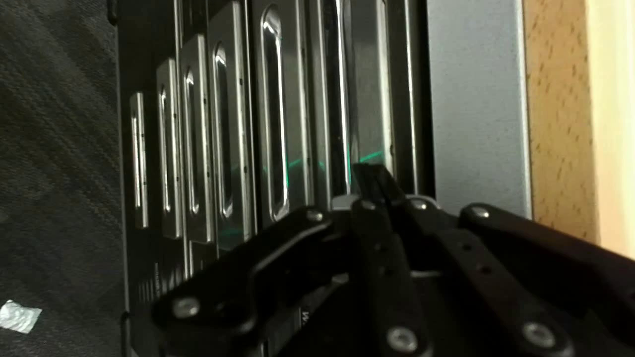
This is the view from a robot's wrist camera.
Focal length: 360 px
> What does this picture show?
A black gripper with visible screws is in front of a shiny dark object with a row of long raised or slotted panels, with dark carpet on one side and a grey and wood-toned edge on the other.
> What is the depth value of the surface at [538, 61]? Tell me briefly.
Roughly 5.1 inches from the viewpoint.
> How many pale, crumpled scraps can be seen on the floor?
There is one pale, crumpled scrap on the floor.
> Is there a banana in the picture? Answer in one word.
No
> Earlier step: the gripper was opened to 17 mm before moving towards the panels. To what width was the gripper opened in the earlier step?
The gripper was opened to 17 mm.
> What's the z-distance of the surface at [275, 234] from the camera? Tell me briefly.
4.2 inches, roughly.
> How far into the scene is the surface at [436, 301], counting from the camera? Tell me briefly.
3.3 inches.
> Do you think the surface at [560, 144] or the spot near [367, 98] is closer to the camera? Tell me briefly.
Should be the surface at [560, 144].
